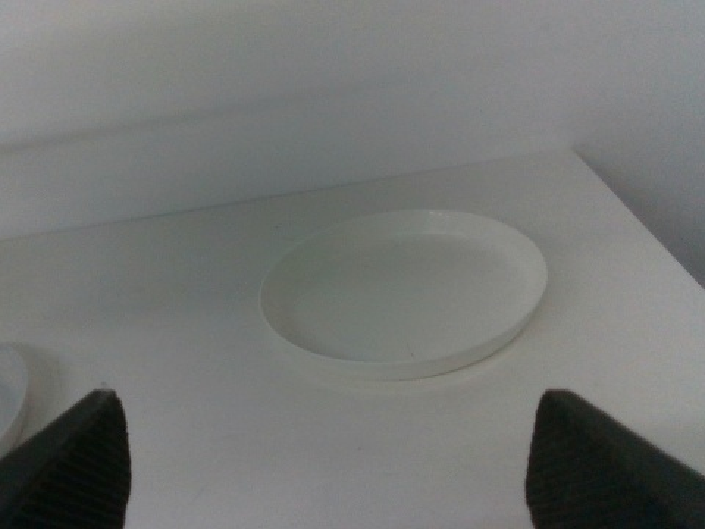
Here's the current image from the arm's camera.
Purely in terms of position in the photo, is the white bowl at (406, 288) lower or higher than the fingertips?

In the photo, the white bowl at (406, 288) appears higher than the fingertips.

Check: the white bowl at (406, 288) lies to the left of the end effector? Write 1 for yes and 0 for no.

0

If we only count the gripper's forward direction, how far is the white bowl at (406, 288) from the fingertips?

Looks like 31.8 centimetres.

